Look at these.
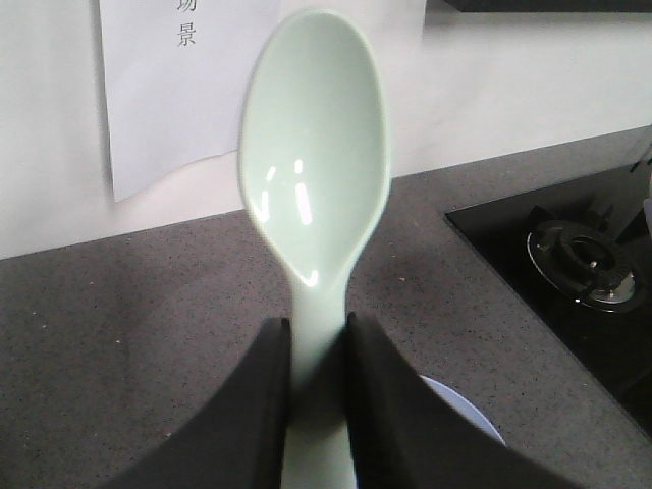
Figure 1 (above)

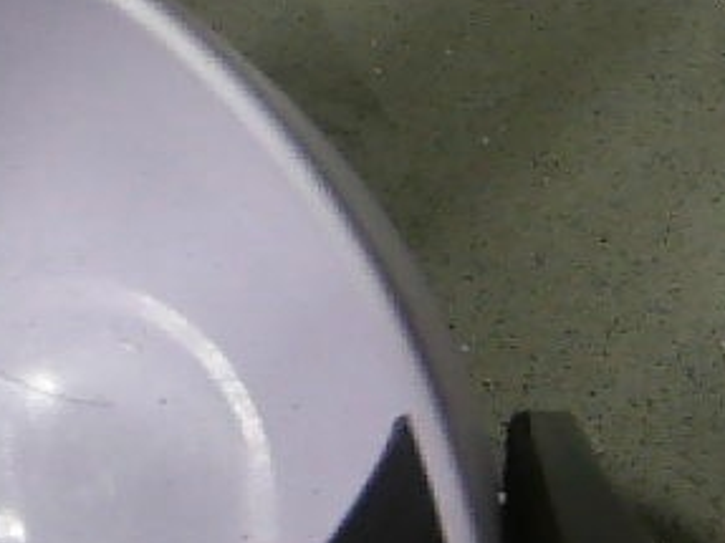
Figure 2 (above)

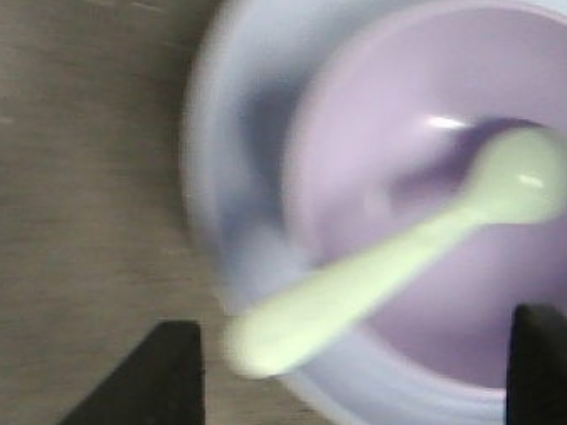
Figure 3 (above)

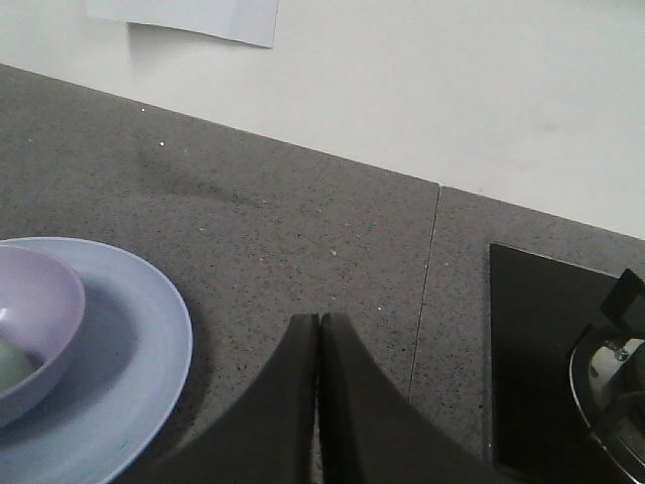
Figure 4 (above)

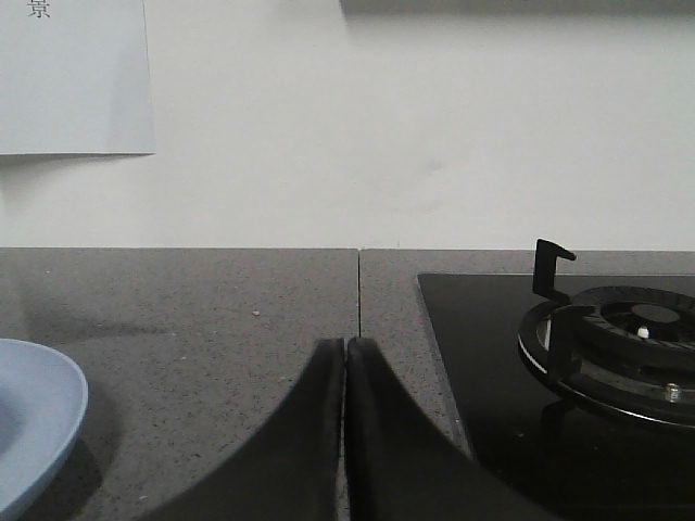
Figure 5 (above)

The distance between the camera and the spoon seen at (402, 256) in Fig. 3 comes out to 26.5 cm.
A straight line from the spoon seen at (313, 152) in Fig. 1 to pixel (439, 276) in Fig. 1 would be 59.6 cm long.
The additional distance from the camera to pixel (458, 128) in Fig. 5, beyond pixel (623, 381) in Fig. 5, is 26.6 cm.
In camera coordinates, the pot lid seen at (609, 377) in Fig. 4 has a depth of 37.8 cm.
